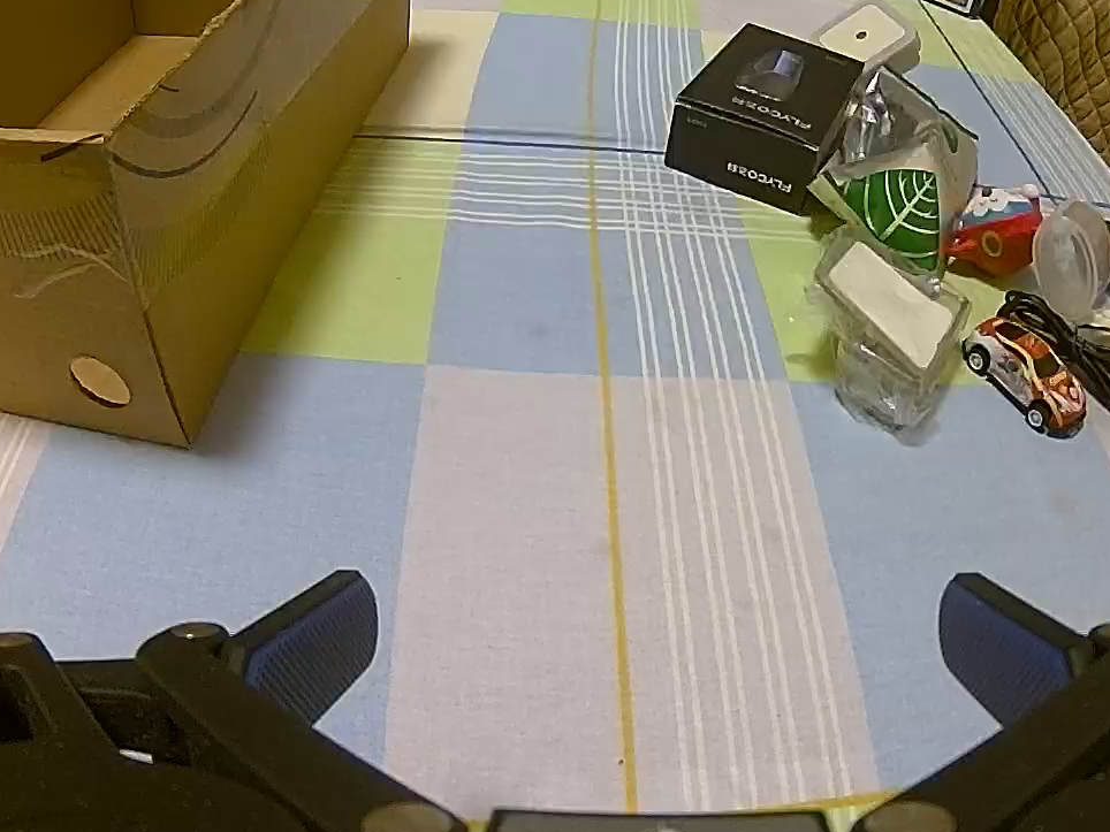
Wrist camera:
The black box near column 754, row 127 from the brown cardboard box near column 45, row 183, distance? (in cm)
32.5
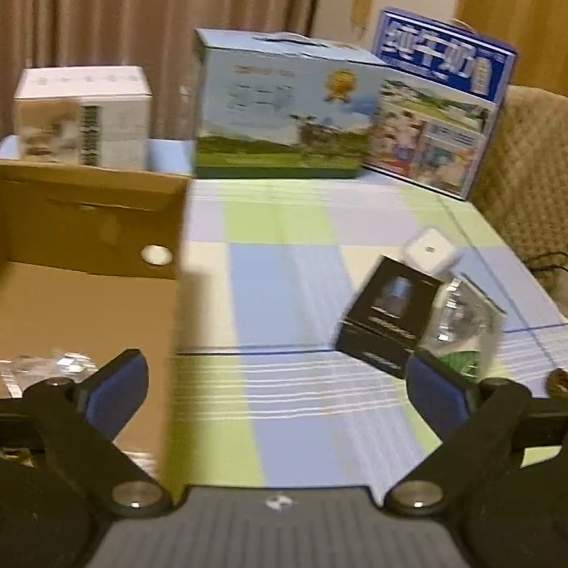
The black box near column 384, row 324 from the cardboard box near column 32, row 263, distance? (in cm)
38.0
